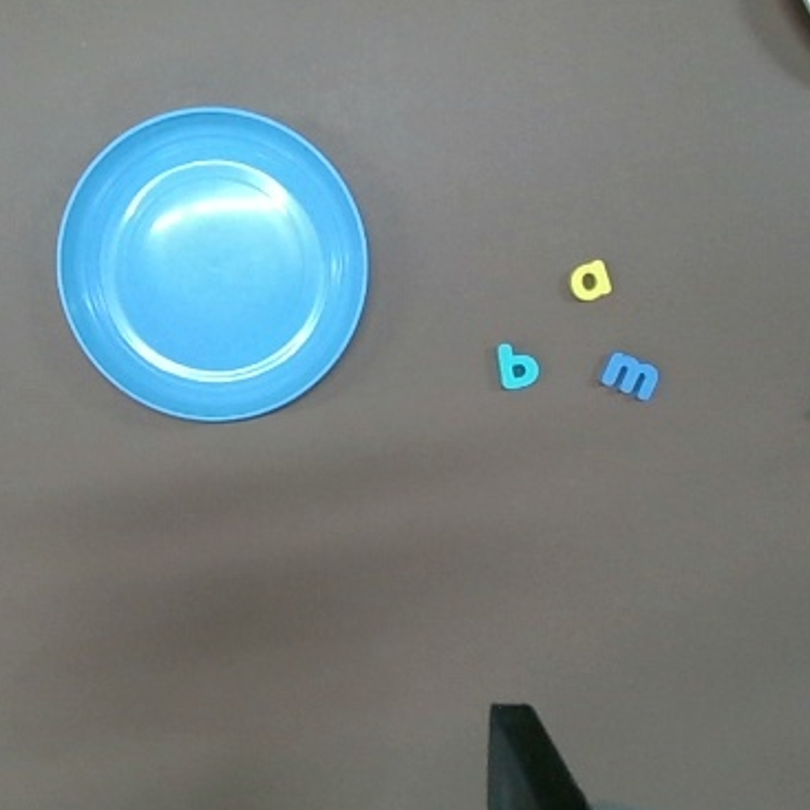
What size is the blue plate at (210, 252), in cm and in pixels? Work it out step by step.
Physical span ≈ 19.8 cm
Edges: (212, 109), (212, 420)
Span in pixels = 420 - 109 = 311 px
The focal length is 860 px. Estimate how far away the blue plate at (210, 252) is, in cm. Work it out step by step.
Depth = focal length · physical span / span in pixels = 860 · 19.8 / 311 = 54.8 cm
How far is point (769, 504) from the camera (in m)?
0.601
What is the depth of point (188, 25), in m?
0.548
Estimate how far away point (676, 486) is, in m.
0.597
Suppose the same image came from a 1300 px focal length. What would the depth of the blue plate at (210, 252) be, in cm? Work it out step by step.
Depth = focal length · physical span / span in pixels = 1300 · 19.8 / 311 = 82.8 cm
